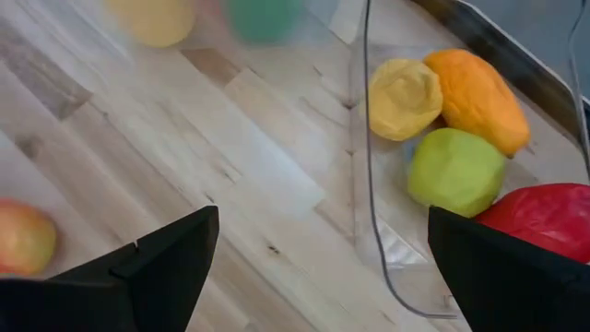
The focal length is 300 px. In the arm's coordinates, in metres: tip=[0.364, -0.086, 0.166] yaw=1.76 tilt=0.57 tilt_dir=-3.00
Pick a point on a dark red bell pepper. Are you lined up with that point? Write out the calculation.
Dark red bell pepper: pixel (541, 213)
Where the gripper would land: (300, 226)
Gap right in the picture ≈ 0.160 m
Gap up in the picture ≈ 0.008 m
Picture right, in the arm's axes = (cos(yaw), sin(yaw)) = (cos(1.76), sin(1.76)) = (-0.188, 0.982)
Picture up, in the arm's axes = (-sin(yaw), cos(yaw)) = (-0.982, -0.188)
Move = gap right * picture right + gap up * picture up = 0.160 * (-0.188, 0.982) + 0.008 * (-0.982, -0.188) = (-0.038, 0.156) m
Target = tip + move = (0.364, -0.086) + (-0.038, 0.156) = (0.326, 0.070) m
Length of the move = sqrt((-0.038)^2 + 0.156^2) = 0.161 m
Lined up (within 0.02 m)? 0.161 >= 0.02, so no
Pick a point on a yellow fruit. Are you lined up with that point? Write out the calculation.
Yellow fruit: pixel (404, 88)
Where the gripper would land: (300, 226)
Gap right in the picture ≈ 0.085 m
Gap up in the picture ≈ 0.114 m
Picture right, in the arm's axes = (cos(yaw), sin(yaw)) = (cos(1.76), sin(1.76)) = (-0.188, 0.982)
Picture up, in the arm's axes = (-sin(yaw), cos(yaw)) = (-0.982, -0.188)
Move = gap right * picture right + gap up * picture up = 0.085 * (-0.188, 0.982) + 0.114 * (-0.982, -0.188) = (-0.128, 0.062) m
Target = tip + move = (0.364, -0.086) + (-0.128, 0.062) = (0.236, -0.024) m
Length of the move = sqrt((-0.128)^2 + 0.062^2) = 0.142 m
Lined up (within 0.02 m)? 0.142 >= 0.02, so no
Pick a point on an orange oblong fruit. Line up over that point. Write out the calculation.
Orange oblong fruit: pixel (482, 111)
Where the gripper would land: (300, 226)
Gap right in the picture ≈ 0.153 m
Gap up in the picture ≈ 0.095 m
Picture right, in the arm's axes = (cos(yaw), sin(yaw)) = (cos(1.76), sin(1.76)) = (-0.188, 0.982)
Picture up, in the arm's axes = (-sin(yaw), cos(yaw)) = (-0.982, -0.188)
Move = gap right * picture right + gap up * picture up = 0.153 * (-0.188, 0.982) + 0.095 * (-0.982, -0.188) = (-0.122, 0.132) m
Target = tip + move = (0.364, -0.086) + (-0.122, 0.132) = (0.242, 0.046) m
Length of the move = sqrt((-0.122)^2 + 0.132^2) = 0.180 m
Lined up already (within 0.02 m)? 0.180 >= 0.02, so no
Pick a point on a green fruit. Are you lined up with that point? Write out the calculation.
Green fruit: pixel (457, 162)
Where the gripper would land: (300, 226)
Gap right in the picture ≈ 0.120 m
Gap up in the picture ≈ 0.048 m
Picture right, in the arm's axes = (cos(yaw), sin(yaw)) = (cos(1.76), sin(1.76)) = (-0.188, 0.982)
Picture up, in the arm's axes = (-sin(yaw), cos(yaw)) = (-0.982, -0.188)
Move = gap right * picture right + gap up * picture up = 0.120 * (-0.188, 0.982) + 0.048 * (-0.982, -0.188) = (-0.070, 0.109) m
Target = tip + move = (0.364, -0.086) + (-0.070, 0.109) = (0.294, 0.023) m
Length of the move = sqrt((-0.070)^2 + 0.109^2) = 0.130 m
Lined up (within 0.02 m)? 0.130 >= 0.02, so no
